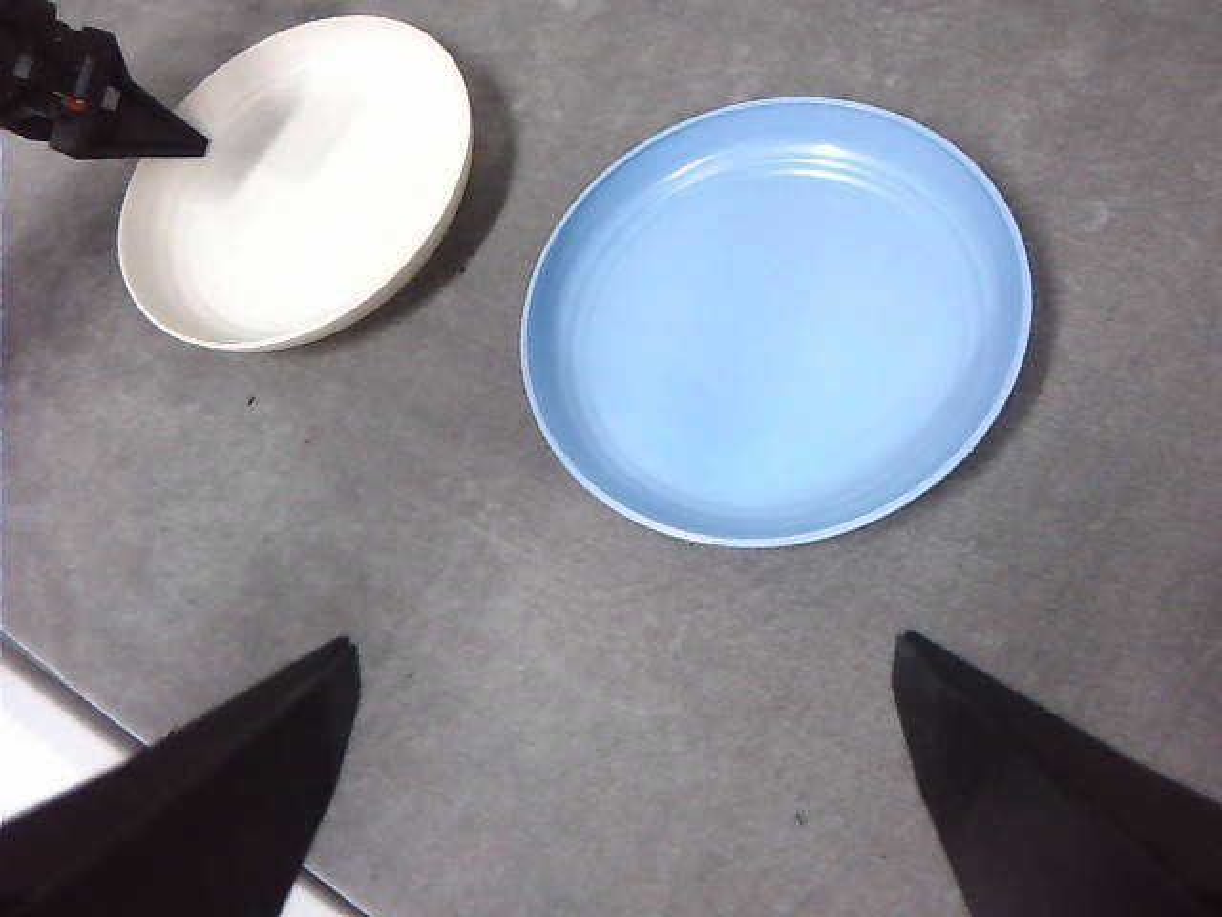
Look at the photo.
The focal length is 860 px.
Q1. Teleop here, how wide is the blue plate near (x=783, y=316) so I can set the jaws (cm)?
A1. 19.9 centimetres.

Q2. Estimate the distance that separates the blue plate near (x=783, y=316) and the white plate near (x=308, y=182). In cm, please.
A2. 26.9 centimetres.

